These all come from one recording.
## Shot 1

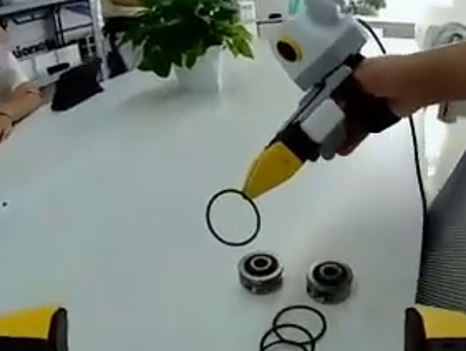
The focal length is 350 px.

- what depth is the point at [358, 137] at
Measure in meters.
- Approximately 0.32m.
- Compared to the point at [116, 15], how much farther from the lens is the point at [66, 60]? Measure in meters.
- Approximately 1.04m.
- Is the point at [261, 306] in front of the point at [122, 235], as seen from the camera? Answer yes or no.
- Yes.
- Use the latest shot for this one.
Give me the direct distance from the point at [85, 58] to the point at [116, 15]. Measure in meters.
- Approximately 1.52m.
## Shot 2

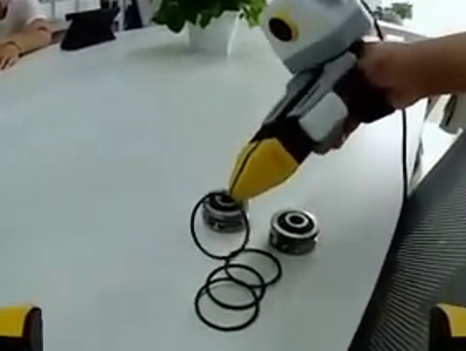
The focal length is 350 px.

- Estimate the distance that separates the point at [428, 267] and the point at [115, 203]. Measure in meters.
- Approximately 0.28m.
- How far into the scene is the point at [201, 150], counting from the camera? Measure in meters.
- Approximately 0.43m.
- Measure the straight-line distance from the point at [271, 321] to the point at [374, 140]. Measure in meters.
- Approximately 0.36m.
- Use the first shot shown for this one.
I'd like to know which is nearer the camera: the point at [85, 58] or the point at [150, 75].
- The point at [150, 75].
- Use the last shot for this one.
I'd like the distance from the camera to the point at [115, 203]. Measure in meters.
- Approximately 0.33m.
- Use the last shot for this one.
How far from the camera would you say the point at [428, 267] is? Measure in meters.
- Approximately 0.24m.
